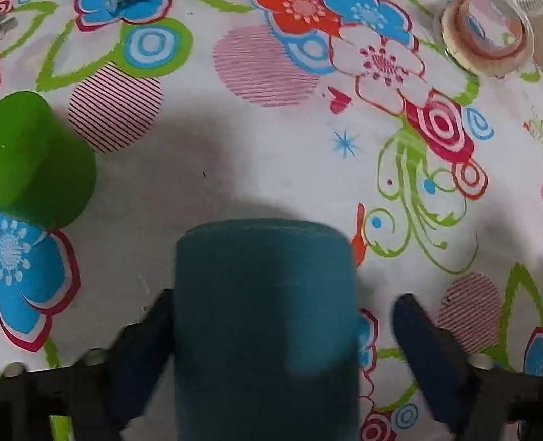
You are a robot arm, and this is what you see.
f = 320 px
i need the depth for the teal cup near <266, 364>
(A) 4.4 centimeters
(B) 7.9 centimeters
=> (B) 7.9 centimeters
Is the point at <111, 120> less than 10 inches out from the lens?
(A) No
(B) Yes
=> (B) Yes
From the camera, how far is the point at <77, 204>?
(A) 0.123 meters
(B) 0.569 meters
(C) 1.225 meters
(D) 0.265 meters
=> (A) 0.123 meters
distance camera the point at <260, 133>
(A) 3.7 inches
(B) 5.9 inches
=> (B) 5.9 inches
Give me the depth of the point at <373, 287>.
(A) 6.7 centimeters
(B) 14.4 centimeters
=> (B) 14.4 centimeters
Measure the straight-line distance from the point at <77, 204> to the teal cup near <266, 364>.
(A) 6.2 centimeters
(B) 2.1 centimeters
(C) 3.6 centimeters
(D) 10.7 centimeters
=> (D) 10.7 centimeters
